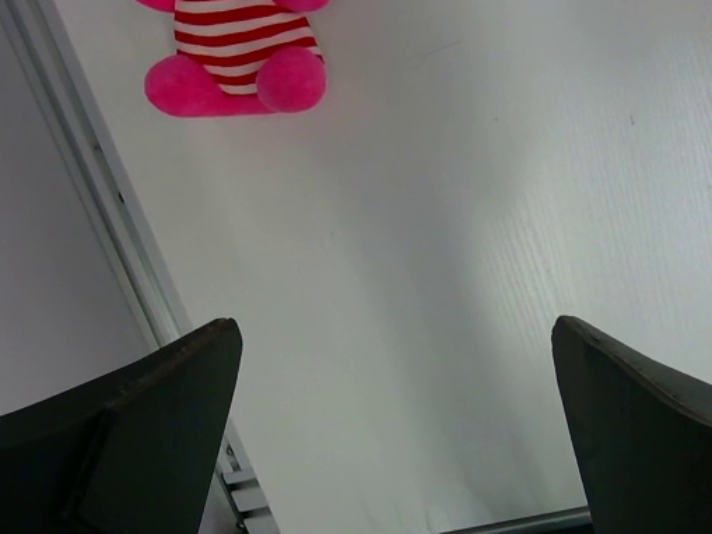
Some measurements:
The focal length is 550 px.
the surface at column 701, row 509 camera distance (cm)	7.4
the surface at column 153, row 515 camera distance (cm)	10.1
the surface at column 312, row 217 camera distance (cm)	39.8
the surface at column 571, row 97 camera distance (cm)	34.2
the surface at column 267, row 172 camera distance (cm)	39.6
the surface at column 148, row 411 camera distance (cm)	9.9
